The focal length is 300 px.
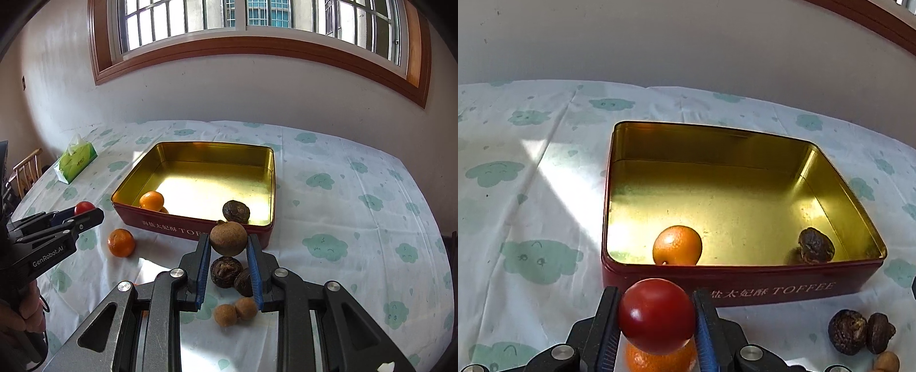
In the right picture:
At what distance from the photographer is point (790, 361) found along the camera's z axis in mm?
181

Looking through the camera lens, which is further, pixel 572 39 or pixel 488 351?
pixel 572 39

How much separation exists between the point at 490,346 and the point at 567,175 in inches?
7.40

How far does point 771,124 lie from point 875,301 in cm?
32.0

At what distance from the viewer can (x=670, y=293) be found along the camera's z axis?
10.1cm

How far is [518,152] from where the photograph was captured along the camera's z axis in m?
0.31

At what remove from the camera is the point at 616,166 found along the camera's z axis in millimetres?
313

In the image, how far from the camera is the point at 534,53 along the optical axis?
551 mm

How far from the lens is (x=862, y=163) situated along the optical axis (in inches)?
17.67

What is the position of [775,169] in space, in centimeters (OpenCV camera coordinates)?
(10.9, -2.1, 36.1)

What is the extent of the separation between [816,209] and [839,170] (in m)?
0.13

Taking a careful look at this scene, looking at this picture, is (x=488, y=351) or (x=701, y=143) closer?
(x=488, y=351)

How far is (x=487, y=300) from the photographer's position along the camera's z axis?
0.17 m

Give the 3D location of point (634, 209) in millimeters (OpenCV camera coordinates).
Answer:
(-48, 22, 270)

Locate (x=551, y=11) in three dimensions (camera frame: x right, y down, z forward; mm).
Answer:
(-266, -372, 502)

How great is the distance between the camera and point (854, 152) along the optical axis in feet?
1.55

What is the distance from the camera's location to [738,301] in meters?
0.21

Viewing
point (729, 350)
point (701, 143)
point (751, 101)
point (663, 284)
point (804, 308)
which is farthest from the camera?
point (751, 101)

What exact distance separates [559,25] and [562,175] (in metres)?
0.42

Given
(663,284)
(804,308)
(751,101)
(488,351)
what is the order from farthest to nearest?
(751,101)
(804,308)
(488,351)
(663,284)

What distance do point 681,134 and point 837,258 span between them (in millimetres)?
206

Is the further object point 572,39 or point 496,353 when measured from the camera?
point 572,39

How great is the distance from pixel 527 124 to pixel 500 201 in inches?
6.03
